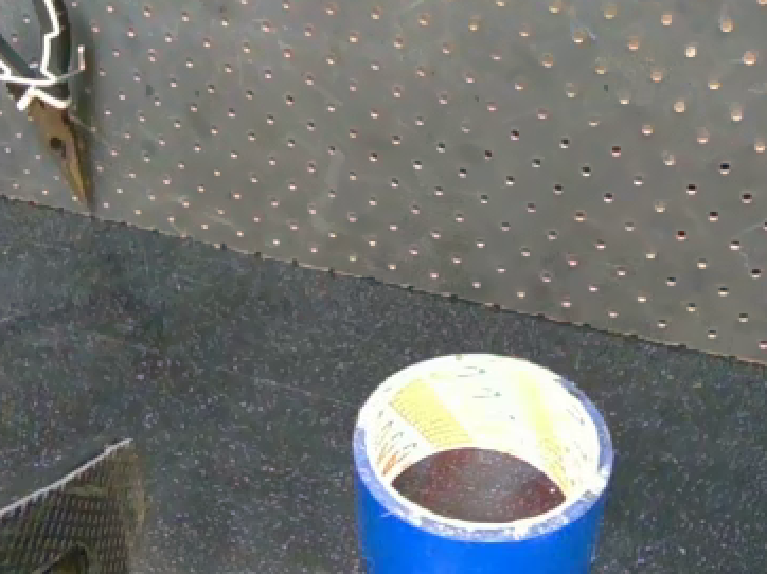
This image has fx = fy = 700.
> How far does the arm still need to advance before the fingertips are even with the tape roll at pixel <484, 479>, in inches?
5.4 in
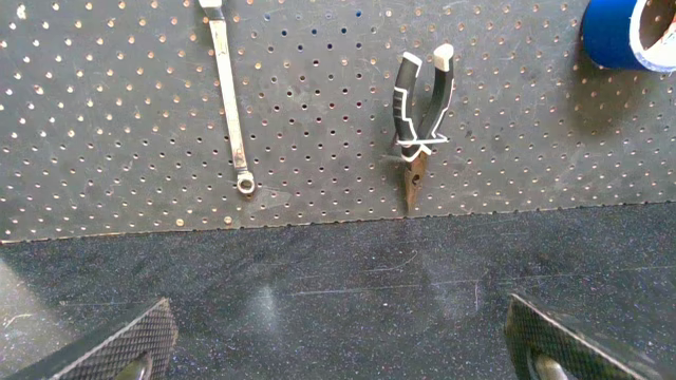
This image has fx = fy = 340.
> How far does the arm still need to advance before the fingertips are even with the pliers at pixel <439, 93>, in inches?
9.3 in
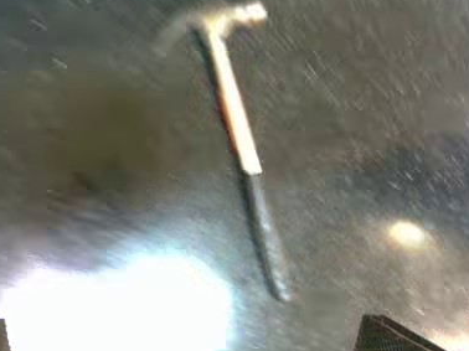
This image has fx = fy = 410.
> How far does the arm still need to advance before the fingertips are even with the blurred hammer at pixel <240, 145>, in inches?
6.7 in
